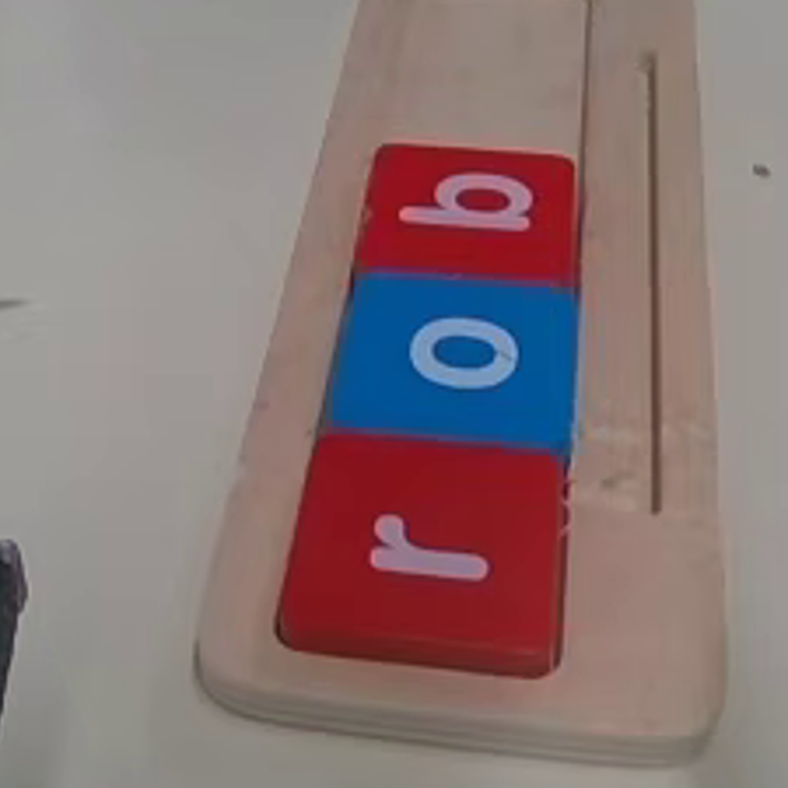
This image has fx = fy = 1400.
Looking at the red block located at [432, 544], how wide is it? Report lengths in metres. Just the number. 0.031
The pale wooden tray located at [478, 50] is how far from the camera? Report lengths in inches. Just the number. 9.8
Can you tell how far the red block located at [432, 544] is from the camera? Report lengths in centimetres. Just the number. 16.4
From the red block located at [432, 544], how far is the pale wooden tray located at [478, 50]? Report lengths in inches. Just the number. 4.7
